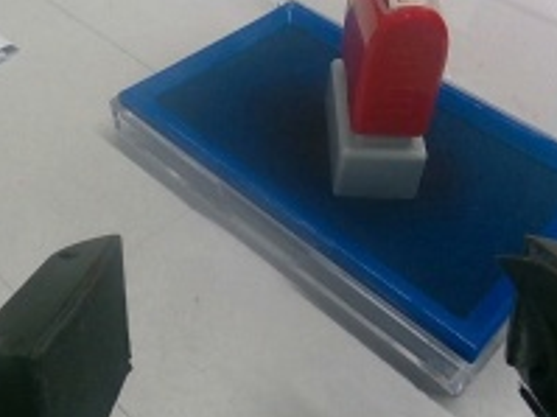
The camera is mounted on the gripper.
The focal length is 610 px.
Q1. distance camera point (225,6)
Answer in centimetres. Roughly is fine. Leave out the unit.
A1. 26

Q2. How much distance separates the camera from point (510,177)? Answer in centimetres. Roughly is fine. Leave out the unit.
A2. 18

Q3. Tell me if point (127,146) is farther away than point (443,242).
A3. Yes.

